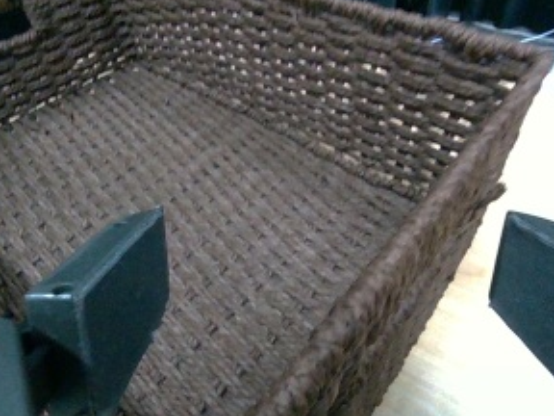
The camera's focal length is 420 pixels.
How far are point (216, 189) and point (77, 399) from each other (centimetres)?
24.3cm
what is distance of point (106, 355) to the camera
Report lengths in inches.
2.7in
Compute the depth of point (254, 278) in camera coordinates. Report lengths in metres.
0.246m
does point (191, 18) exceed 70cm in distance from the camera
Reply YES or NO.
NO
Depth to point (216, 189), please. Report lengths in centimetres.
30.3cm
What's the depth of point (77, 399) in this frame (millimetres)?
64mm
